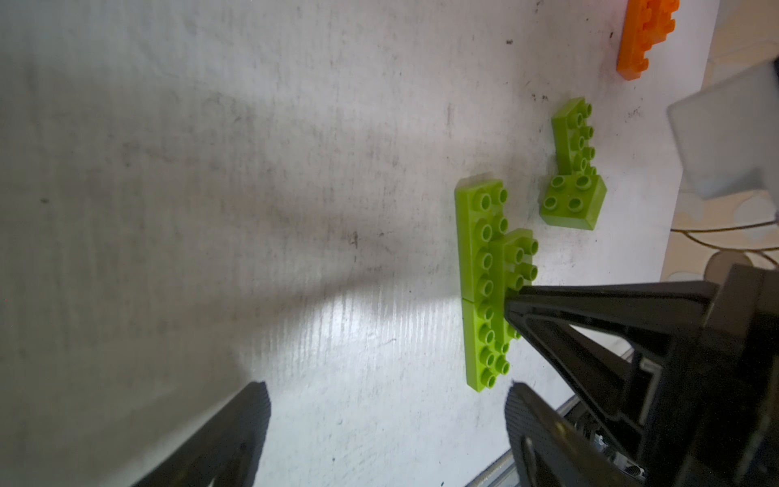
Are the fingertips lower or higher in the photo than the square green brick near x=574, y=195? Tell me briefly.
The fingertips are lower in the photo.
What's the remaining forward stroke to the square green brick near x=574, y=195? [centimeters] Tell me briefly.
Looks like 12.2 cm.
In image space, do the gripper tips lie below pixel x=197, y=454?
No.
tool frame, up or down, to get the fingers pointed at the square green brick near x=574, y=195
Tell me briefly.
Go up.
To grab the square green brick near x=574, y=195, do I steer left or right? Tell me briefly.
Right, as far as I can tell.
